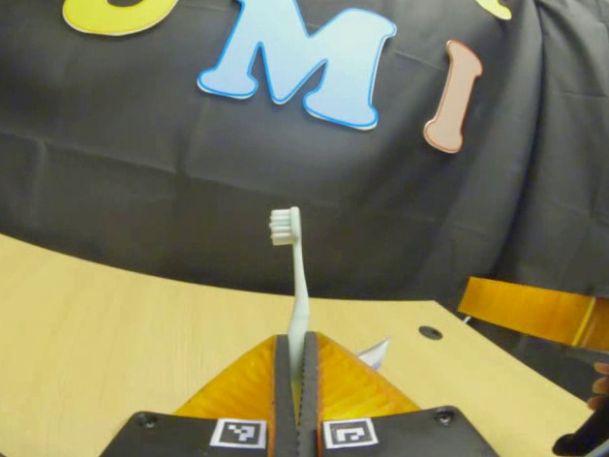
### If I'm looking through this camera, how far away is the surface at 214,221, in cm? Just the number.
65.7

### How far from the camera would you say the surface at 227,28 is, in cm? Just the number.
52.7

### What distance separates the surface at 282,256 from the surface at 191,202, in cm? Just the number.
25.4

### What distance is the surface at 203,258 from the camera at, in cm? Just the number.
67.7

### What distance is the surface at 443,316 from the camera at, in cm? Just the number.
67.6

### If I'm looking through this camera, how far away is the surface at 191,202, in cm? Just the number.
62.9

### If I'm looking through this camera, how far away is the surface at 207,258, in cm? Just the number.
67.9

